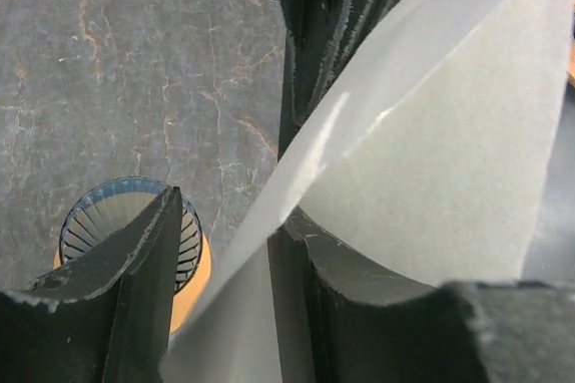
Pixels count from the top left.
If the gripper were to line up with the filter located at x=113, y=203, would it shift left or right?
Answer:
Left
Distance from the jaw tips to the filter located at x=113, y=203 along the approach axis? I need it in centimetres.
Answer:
9.3 centimetres
